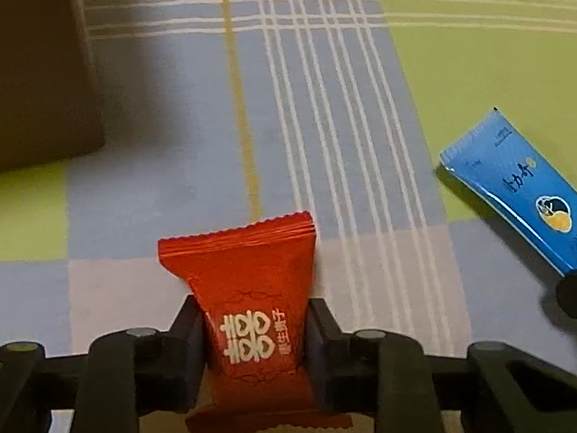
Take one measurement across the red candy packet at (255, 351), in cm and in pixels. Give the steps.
Physical size ≈ 5.7 cm
Endpoints: (232, 229), (269, 426)
Size in pixels = sqrt((269 - 232)^2 + (426 - 229)^2) = 200 px
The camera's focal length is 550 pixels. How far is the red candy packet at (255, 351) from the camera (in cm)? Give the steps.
Distance from the camera = focal length * physical size / size in pixels = 550 * 5.7 / 200 = 15.7 cm
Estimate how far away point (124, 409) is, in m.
0.07
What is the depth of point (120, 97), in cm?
21.6
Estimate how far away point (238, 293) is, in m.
0.15
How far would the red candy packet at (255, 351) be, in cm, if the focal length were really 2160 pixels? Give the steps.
Distance from the camera = focal length * physical size / size in pixels = 2160 * 5.7 / 200 = 61.6 cm
